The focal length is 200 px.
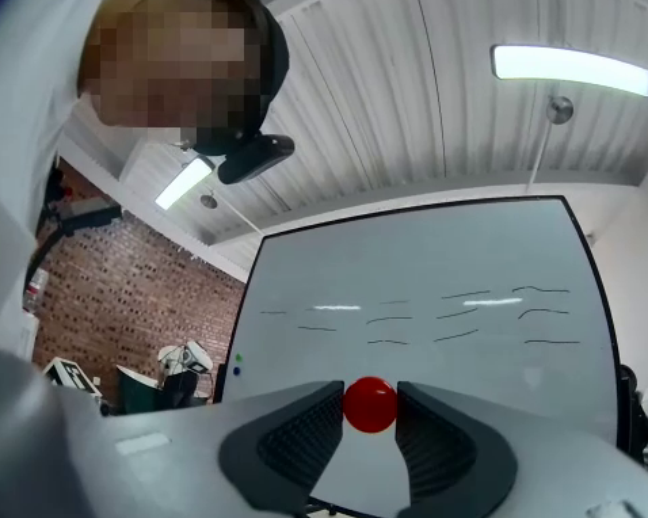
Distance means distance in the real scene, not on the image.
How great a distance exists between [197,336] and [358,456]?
11.736 ft

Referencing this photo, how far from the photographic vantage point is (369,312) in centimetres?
53.5

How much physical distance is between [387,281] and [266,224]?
2.525m

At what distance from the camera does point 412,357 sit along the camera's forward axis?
1.358ft

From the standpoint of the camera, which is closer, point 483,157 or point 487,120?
point 487,120

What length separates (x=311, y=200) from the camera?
2489 millimetres

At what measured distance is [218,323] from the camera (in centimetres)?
344.7

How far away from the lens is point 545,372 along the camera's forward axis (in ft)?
0.761

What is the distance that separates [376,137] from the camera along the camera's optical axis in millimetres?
1621

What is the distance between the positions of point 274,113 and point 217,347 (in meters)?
3.509

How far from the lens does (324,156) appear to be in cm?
192.6

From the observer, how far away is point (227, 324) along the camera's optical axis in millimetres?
3565

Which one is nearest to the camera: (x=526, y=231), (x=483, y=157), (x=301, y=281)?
(x=526, y=231)

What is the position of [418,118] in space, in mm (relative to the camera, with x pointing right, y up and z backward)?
(683, 1140, -1361)

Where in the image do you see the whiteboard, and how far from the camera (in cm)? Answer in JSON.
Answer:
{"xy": [476, 265], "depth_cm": 44.5}

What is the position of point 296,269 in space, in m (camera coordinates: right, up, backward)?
(-0.104, -0.037, -0.773)

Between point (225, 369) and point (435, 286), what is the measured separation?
789mm

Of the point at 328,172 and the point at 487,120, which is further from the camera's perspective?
the point at 328,172
